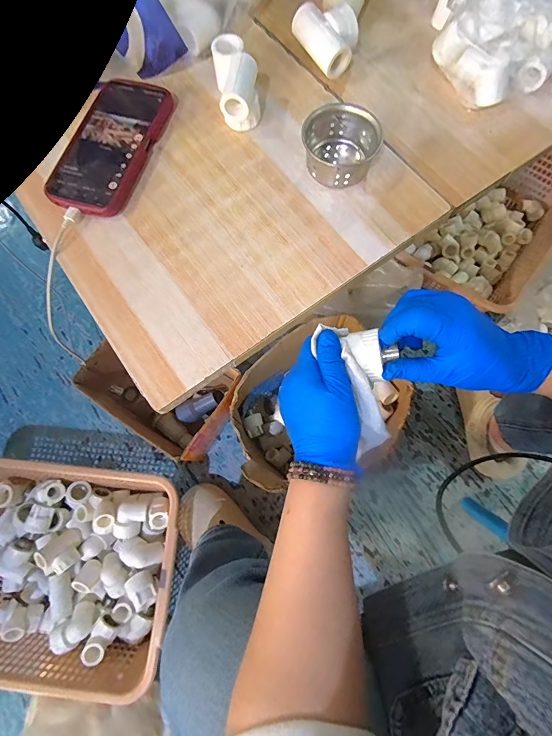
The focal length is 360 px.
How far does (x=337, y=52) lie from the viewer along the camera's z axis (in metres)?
0.395

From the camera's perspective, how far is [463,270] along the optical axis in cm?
81.5

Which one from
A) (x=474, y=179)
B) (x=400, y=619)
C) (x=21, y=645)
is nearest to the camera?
(x=400, y=619)

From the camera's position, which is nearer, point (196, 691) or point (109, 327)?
point (196, 691)

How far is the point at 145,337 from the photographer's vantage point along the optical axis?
32.9 cm

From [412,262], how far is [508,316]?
0.209 meters

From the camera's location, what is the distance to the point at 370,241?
1.150ft

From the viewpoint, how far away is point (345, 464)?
282 mm

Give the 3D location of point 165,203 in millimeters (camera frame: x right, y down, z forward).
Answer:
(-114, -169, 371)

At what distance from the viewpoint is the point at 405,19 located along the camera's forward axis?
1.460 ft

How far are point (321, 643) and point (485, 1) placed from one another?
0.583 metres

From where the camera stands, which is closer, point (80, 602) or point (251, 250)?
point (251, 250)

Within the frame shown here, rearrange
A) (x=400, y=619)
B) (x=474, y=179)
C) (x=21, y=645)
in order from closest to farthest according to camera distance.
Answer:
(x=400, y=619) < (x=474, y=179) < (x=21, y=645)

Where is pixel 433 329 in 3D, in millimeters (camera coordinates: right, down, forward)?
(118, -29, 271)

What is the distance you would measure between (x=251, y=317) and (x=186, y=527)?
0.502 metres

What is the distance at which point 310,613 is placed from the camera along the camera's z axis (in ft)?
0.777

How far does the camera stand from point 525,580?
0.188 metres

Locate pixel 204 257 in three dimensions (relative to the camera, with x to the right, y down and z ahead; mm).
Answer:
(-70, -108, 351)

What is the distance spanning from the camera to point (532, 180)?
0.859 m

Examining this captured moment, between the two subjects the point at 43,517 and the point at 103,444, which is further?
the point at 103,444

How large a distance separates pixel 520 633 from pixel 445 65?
1.672 feet

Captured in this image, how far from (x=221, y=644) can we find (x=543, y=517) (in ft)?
0.978

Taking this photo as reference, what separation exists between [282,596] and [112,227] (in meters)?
0.362
